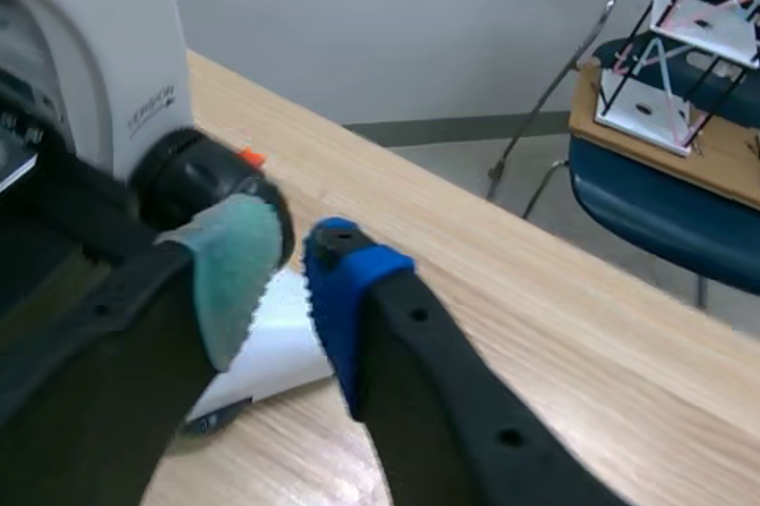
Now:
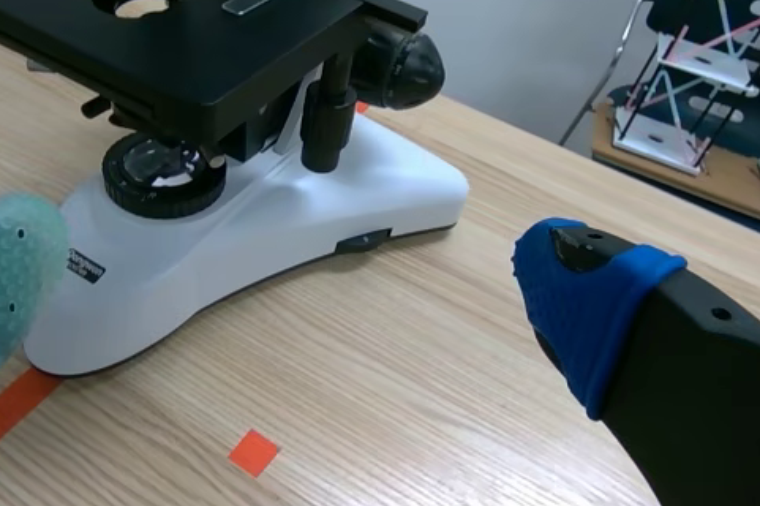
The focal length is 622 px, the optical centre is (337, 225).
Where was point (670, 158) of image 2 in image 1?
[658, 136]
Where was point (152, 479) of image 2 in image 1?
out of view
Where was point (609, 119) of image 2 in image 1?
[593, 85]
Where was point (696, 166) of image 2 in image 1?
[686, 146]
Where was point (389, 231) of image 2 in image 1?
[249, 400]
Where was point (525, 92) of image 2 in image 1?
[506, 41]
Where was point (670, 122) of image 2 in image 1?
[662, 90]
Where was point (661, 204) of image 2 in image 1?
[622, 296]
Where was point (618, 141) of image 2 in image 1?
[601, 116]
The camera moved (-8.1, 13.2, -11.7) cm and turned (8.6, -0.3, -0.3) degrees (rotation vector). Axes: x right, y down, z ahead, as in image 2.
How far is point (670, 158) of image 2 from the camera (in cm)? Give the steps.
In image 1: (658, 136)
Lens distortion: small
Corrected for the turn = (658, 136) rotated by (-8.6, 0.3, 0.3) degrees = (659, 232)
Shift in y = 232 − 158 = 74 px
Pixels from centre = 232 − 225 = 7 px
Depth = (focal length × move down − pixels from centre × move ahead) ÷ shift = (622 × 13.2 − 7 × (-11.7)) ÷ 74 = (8210.4 − (-81.9)) ÷ 74 = 8292.3 ÷ 74 = 112.1 cm
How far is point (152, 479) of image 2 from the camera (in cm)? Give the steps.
In image 1: out of view, so can't triangulate
Depth by eye ≈ 29.5 cm
